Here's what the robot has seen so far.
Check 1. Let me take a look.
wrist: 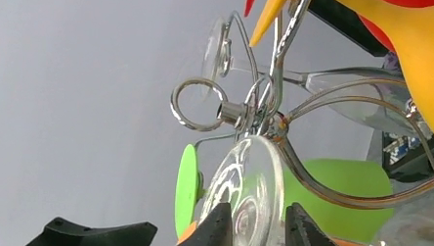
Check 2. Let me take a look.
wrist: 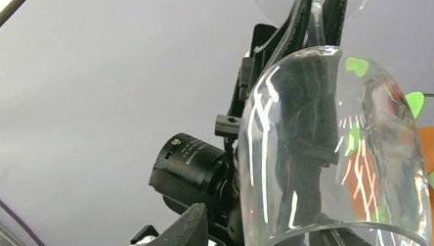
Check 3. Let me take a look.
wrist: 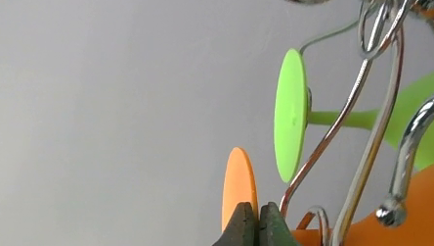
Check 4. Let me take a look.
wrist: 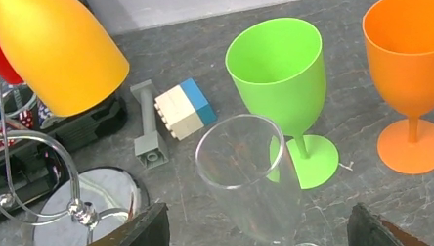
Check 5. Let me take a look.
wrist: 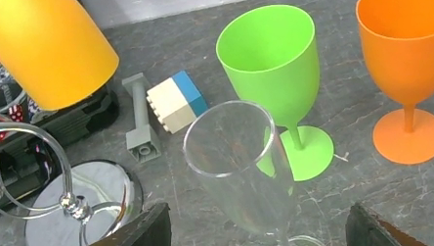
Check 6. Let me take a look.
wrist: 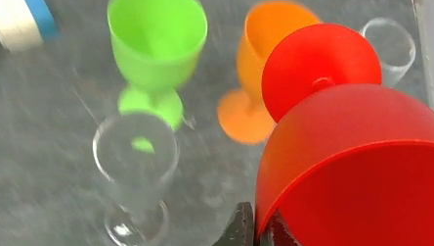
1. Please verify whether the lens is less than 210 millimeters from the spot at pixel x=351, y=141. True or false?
True.
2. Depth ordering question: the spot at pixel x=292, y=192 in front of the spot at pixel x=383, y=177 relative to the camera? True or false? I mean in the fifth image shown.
True.
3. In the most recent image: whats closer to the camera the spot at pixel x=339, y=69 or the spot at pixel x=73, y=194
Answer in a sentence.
Looking at the spot at pixel x=339, y=69 and the spot at pixel x=73, y=194, what sits nearer the lens is the spot at pixel x=339, y=69.
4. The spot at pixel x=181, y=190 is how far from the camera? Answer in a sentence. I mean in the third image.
The spot at pixel x=181, y=190 lies at roughly 674 millimeters from the camera.
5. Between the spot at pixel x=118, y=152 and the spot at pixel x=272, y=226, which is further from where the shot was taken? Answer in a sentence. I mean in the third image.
Measured from the camera, the farther of the spot at pixel x=272, y=226 and the spot at pixel x=118, y=152 is the spot at pixel x=118, y=152.
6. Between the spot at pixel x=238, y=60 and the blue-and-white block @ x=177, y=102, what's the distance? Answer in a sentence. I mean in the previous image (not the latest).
The direct distance between the spot at pixel x=238, y=60 and the blue-and-white block @ x=177, y=102 works out to 182 millimeters.
